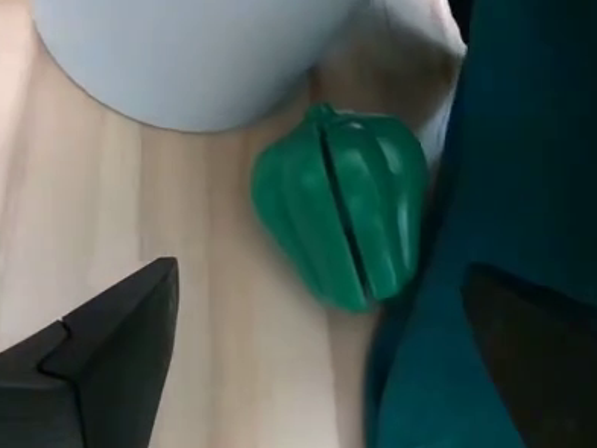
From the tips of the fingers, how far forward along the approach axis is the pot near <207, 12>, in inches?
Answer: Close to 0.7 in.
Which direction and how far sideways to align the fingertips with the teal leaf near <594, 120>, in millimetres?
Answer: About 54 mm to the right.
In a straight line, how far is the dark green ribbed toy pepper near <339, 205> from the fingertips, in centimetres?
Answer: About 2.5 cm from the dark green ribbed toy pepper near <339, 205>.
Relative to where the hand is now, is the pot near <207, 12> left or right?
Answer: My answer: left.
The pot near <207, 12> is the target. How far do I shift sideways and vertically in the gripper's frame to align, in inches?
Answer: The in-plane displacement from the gripper axis to the pot near <207, 12> amounts to 1.0 in to the left and 2.2 in up.
